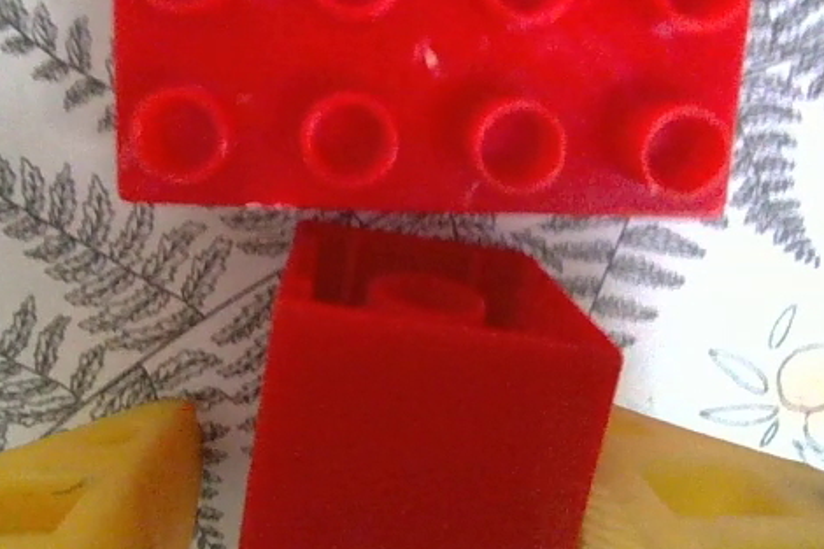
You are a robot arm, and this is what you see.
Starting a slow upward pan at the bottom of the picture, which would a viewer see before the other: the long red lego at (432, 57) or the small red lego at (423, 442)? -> the small red lego
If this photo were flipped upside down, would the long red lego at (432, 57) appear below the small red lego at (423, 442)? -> yes
